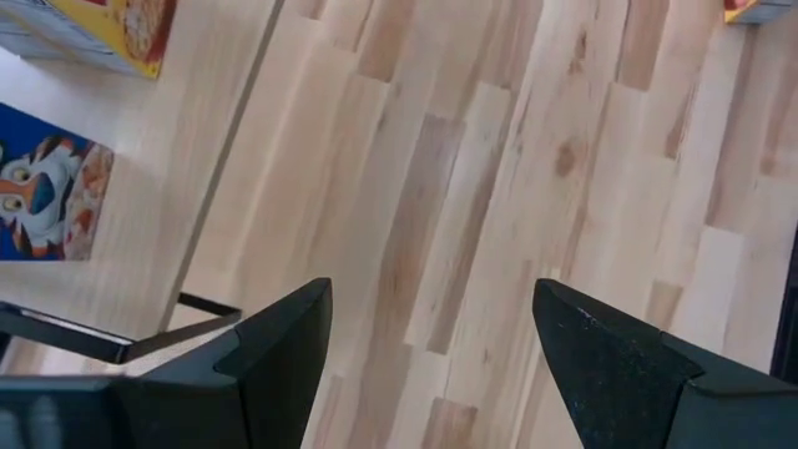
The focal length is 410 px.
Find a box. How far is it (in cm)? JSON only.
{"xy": [56, 166], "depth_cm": 21.4}
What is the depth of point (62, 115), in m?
0.258
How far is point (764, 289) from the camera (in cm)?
41.0
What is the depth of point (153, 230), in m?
0.253
